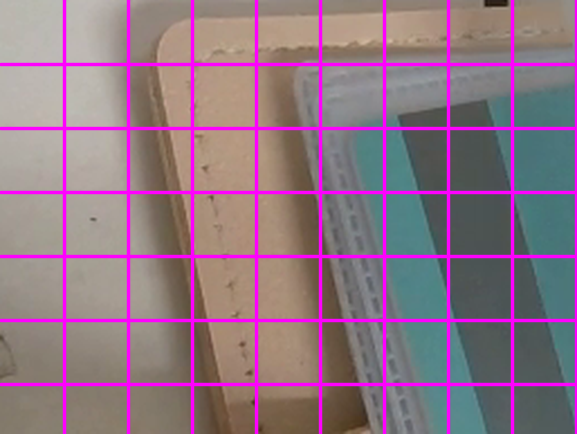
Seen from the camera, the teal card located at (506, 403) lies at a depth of 91 millimeters.
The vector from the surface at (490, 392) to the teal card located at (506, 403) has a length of 2 millimeters.
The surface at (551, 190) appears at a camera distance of 99 millimeters.
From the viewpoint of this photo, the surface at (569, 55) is 108 millimeters away.
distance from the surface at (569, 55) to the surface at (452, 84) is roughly 20 millimeters
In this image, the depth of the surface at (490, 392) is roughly 91 millimeters.
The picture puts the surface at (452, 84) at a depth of 97 millimeters.
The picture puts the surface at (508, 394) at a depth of 92 millimeters.
